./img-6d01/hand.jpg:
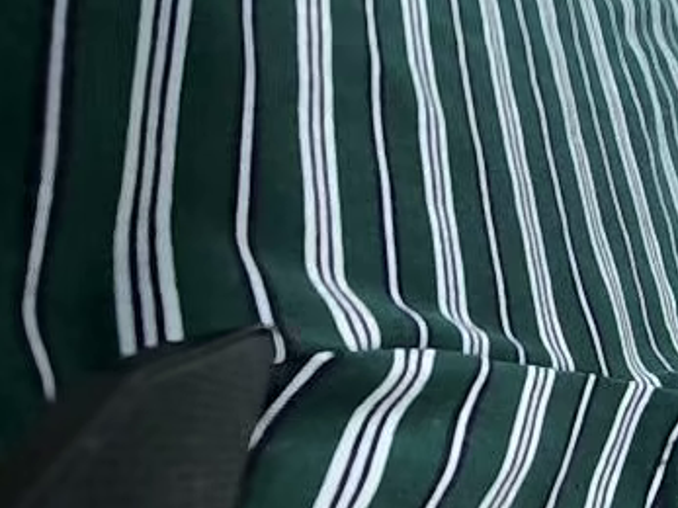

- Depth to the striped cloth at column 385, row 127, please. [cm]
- 16.2 cm
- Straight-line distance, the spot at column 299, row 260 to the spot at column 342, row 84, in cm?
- 5.4 cm
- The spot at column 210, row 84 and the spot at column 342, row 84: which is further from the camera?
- the spot at column 342, row 84
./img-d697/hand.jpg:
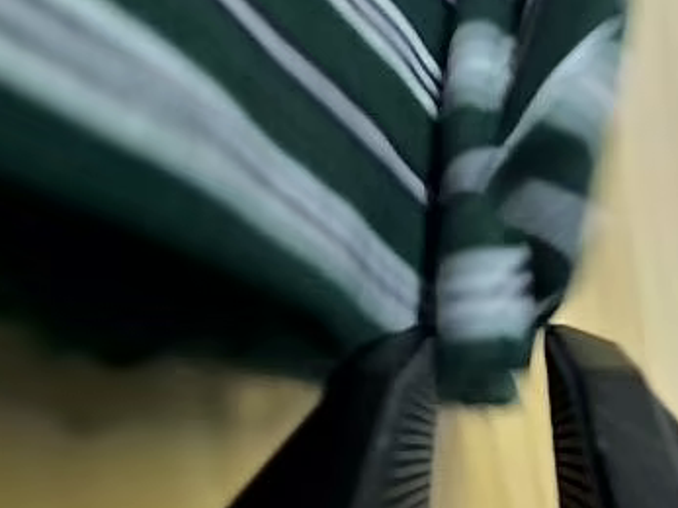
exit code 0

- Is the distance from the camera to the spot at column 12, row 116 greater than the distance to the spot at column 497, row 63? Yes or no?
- no
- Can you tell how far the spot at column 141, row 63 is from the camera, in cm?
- 9.8 cm
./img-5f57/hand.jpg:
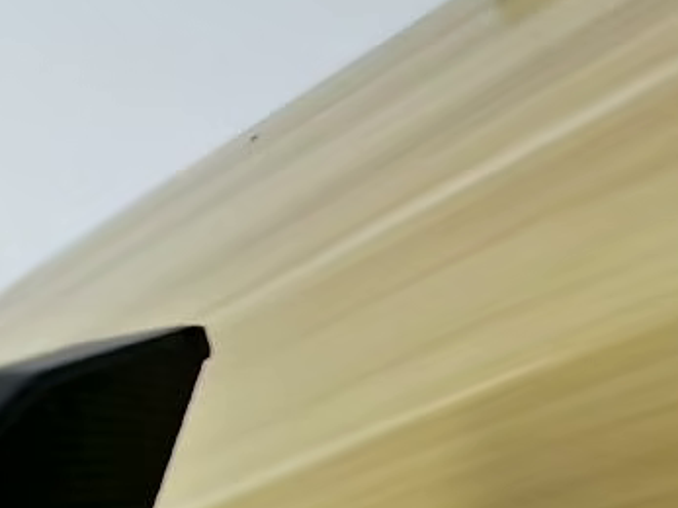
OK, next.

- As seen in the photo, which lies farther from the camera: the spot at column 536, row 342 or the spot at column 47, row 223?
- the spot at column 47, row 223
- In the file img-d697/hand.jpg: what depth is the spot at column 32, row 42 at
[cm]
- 9.0 cm
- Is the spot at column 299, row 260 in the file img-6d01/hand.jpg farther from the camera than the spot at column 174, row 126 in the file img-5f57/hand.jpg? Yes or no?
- no
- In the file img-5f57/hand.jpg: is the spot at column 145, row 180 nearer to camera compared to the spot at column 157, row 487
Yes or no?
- no
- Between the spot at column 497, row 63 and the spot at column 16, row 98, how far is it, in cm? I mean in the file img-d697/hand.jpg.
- 8.9 cm
